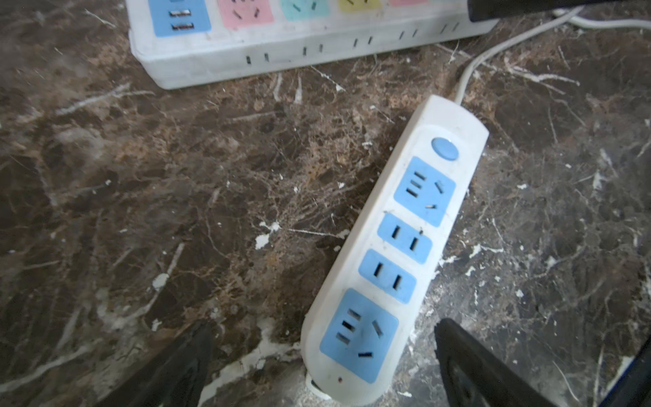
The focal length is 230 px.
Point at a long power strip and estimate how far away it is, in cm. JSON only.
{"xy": [358, 325], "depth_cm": 12.2}
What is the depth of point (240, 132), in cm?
16.7
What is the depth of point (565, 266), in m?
0.182
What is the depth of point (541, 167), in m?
0.200
